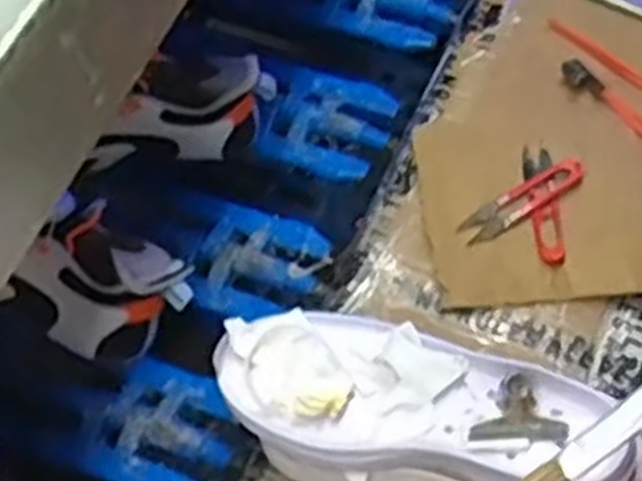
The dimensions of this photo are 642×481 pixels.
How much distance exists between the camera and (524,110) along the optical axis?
0.73m

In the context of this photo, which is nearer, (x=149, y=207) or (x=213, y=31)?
(x=149, y=207)

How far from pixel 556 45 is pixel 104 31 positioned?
1.513 feet

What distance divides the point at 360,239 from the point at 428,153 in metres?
0.09

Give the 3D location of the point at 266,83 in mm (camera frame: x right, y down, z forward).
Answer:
(-41, -123, 750)

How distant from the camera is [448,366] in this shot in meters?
0.58

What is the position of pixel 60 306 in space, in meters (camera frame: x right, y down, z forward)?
(-0.181, 0.046, 0.696)

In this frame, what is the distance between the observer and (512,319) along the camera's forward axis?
65.1 cm

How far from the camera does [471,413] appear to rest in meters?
0.57

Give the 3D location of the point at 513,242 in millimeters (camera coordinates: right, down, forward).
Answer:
(138, 1, 663)

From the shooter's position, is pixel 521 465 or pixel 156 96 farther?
pixel 156 96

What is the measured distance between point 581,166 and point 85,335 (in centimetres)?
37.9

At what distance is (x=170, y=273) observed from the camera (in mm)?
685

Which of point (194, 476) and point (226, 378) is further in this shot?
point (194, 476)

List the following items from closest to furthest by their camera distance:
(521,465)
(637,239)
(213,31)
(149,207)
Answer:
1. (521,465)
2. (637,239)
3. (149,207)
4. (213,31)

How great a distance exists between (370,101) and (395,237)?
0.15 meters

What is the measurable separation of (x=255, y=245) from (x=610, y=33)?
33.3cm

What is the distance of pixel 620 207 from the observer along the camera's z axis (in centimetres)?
68.3

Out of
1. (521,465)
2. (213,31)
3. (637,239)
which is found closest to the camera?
(521,465)

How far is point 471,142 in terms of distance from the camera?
2.364ft

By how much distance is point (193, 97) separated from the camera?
0.74 meters

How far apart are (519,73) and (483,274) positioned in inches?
7.18

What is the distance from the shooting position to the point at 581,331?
64.3cm
